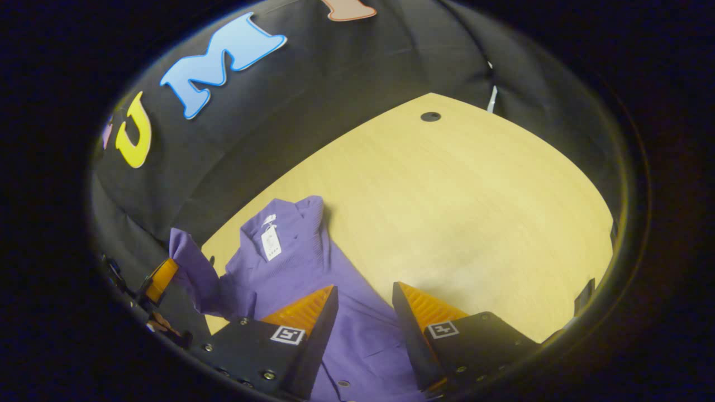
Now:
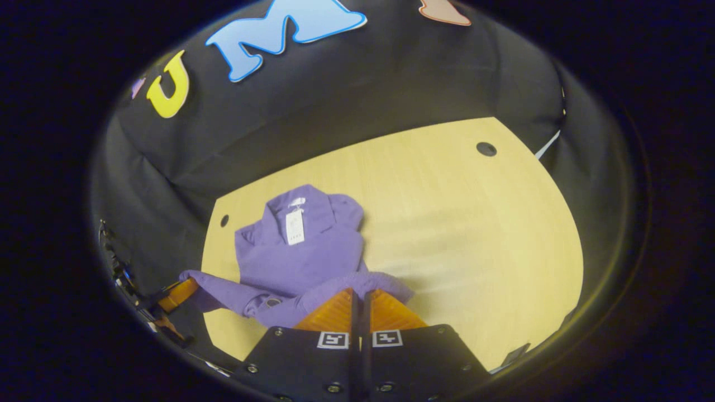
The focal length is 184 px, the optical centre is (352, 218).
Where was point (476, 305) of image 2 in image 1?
[500, 236]
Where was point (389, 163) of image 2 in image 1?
[347, 156]
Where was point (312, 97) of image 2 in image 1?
[264, 116]
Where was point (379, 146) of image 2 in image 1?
[335, 148]
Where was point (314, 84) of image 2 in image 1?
[263, 103]
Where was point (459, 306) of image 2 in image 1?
[482, 245]
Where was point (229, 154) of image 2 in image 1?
[203, 191]
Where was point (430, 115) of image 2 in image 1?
[369, 106]
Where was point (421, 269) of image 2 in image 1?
[416, 225]
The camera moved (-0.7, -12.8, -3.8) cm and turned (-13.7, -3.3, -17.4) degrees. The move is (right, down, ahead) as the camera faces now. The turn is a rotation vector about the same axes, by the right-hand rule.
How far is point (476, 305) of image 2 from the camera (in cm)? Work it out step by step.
Same point in image 1: (500, 236)
Lens distortion: too large to triangulate
Depth ≈ 23.4 cm
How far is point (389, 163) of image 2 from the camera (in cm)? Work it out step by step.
Same point in image 1: (347, 156)
Lens distortion: too large to triangulate
Depth ≈ 46.3 cm
